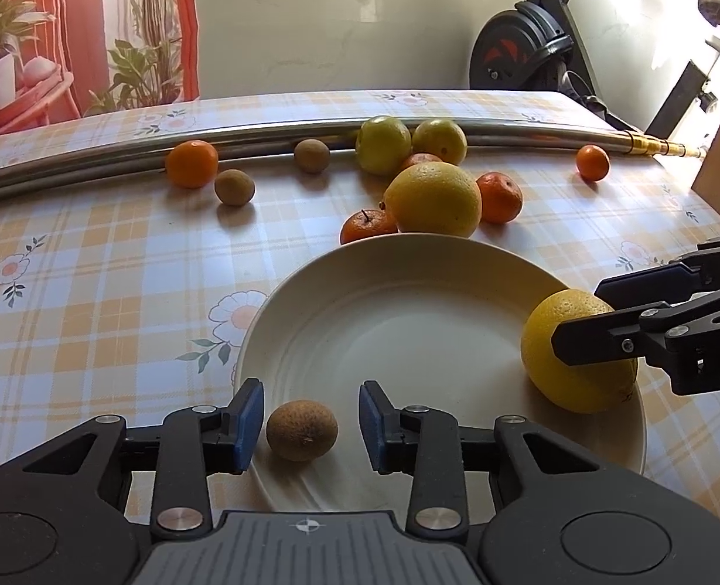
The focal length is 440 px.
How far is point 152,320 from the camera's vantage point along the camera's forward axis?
8.64 inches

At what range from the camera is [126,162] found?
302mm

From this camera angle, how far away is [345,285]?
0.234 m

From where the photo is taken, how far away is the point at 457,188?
255 mm

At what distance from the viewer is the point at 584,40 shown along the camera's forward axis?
1.132 meters

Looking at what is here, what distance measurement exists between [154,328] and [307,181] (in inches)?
6.72

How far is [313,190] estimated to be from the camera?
32.0 cm

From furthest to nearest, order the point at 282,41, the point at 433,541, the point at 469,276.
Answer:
1. the point at 282,41
2. the point at 469,276
3. the point at 433,541

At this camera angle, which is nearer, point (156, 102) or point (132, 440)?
point (132, 440)

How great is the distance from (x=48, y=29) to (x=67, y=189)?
0.535 metres

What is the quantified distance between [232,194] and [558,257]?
9.31 inches

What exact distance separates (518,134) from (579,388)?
1.005ft

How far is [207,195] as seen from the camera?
0.998 ft

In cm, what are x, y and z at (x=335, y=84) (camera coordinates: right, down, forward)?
(-7.2, -72.0, 140.5)

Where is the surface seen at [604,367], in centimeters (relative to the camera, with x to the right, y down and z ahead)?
(10.8, 3.2, 16.9)

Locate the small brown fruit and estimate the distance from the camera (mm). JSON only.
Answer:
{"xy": [302, 430], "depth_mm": 156}

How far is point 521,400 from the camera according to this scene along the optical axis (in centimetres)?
20.6

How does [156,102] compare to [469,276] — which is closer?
[469,276]
